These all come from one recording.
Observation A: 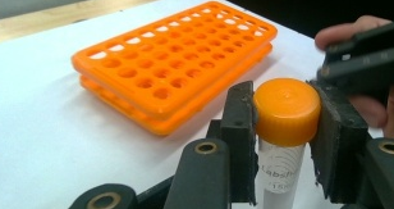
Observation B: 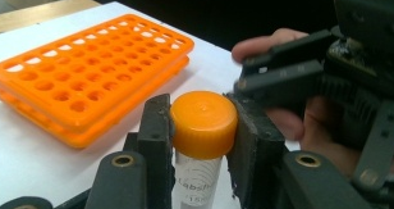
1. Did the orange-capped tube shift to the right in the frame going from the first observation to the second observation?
no
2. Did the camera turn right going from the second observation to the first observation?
no
